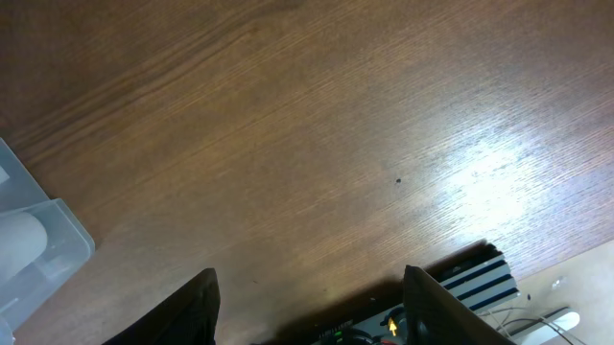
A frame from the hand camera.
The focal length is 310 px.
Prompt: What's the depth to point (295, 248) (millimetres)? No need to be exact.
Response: about 352 mm

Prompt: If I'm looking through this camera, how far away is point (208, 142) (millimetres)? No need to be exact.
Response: about 322 mm

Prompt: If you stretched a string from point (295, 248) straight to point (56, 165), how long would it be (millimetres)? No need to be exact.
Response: about 271 mm

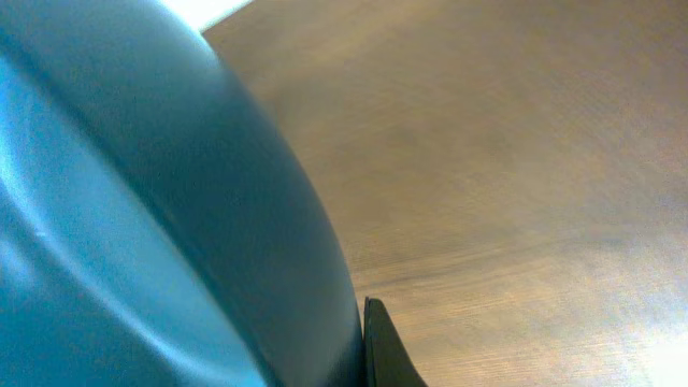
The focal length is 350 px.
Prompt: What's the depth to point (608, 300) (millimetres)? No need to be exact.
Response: about 289 mm

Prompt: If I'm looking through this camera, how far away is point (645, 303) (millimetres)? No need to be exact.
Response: about 280 mm

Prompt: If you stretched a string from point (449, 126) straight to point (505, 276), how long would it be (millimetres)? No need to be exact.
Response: about 155 mm

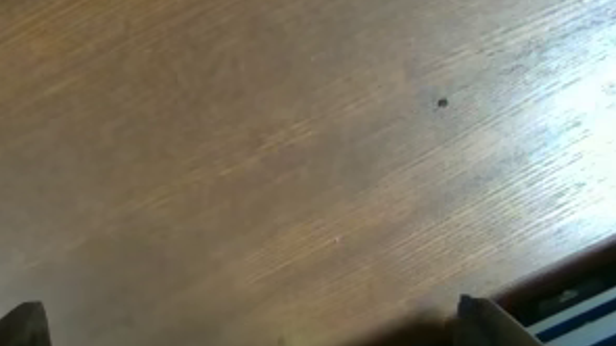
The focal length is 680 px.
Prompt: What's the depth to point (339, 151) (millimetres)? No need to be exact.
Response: about 341 mm

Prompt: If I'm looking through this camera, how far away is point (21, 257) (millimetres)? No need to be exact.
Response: about 345 mm

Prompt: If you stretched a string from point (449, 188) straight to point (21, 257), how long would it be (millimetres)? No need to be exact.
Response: about 222 mm

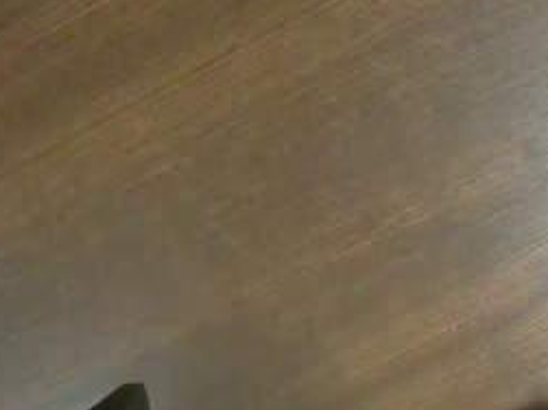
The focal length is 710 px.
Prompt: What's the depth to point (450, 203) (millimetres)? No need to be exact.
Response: about 328 mm

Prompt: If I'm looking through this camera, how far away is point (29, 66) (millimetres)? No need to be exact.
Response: about 328 mm

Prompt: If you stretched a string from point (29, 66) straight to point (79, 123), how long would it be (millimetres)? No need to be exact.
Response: about 33 mm

